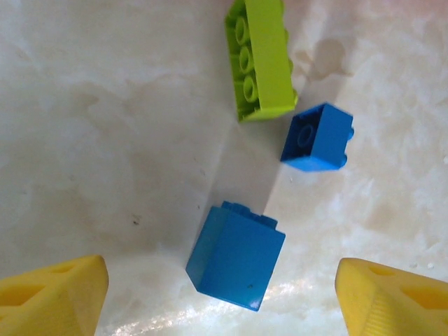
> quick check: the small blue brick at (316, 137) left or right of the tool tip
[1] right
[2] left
1
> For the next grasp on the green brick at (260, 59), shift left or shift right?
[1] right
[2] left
1
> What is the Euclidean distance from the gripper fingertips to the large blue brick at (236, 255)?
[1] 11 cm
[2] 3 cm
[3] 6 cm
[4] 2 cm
2
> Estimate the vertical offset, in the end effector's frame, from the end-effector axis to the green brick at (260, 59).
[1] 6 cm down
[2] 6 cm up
2
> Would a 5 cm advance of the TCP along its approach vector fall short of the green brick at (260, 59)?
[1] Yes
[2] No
1
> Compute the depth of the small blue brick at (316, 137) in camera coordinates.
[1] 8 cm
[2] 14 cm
2
